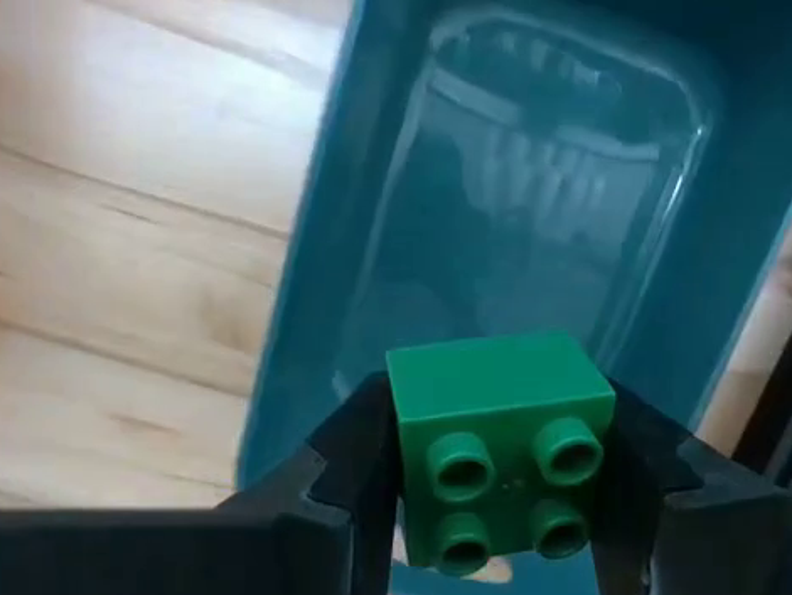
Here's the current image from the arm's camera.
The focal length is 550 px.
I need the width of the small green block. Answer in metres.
0.029 meters
